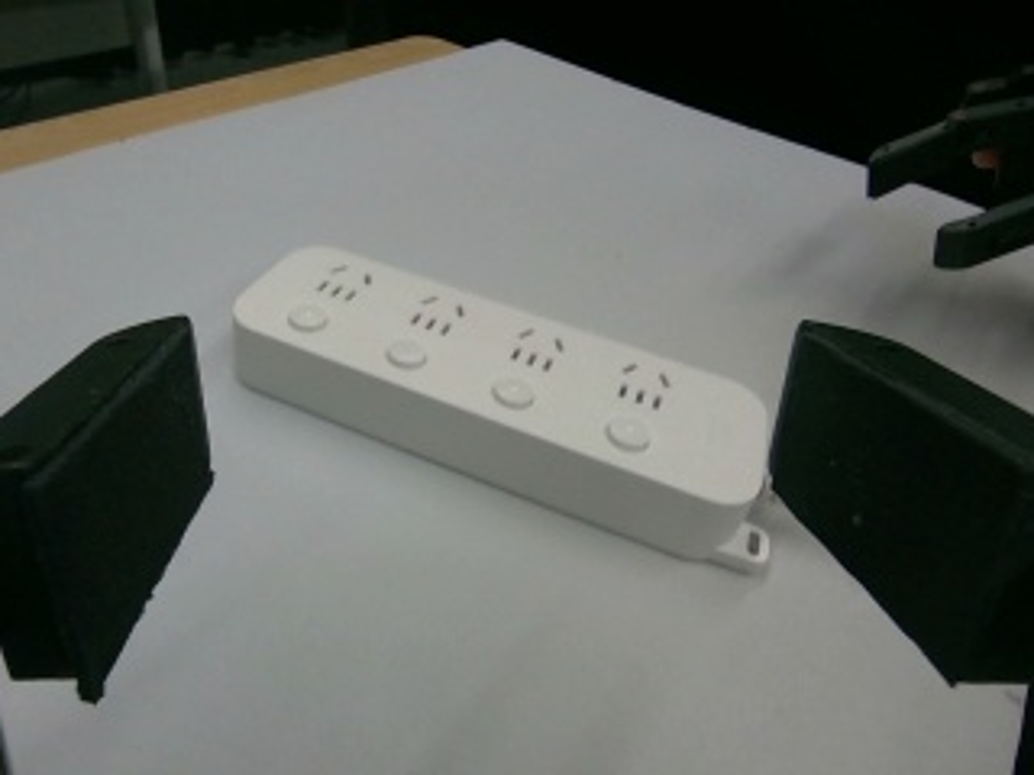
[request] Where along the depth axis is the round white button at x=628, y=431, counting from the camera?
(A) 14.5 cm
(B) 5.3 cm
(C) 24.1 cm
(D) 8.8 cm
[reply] C
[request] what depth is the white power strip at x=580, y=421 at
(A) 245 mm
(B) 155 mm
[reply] A
